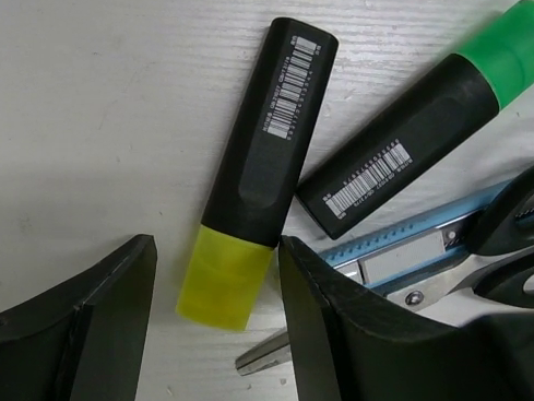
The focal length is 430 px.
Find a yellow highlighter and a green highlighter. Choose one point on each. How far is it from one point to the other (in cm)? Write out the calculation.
Yellow highlighter: at (254, 186), depth ≈ 13.9 cm
Green highlighter: at (507, 57), depth ≈ 14.1 cm
Difference across the image ≈ 9.4 cm
Depth difference = 14.1 − 13.9 = 0.2 cm
Distance = √(difference across the image² + depth difference²) = √(9.4² + 0.2²) = 9.4 cm
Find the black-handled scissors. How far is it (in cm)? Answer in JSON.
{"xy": [511, 246], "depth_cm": 15.1}
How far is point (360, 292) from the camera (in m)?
0.092
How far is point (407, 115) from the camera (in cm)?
14.2
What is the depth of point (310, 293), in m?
0.092
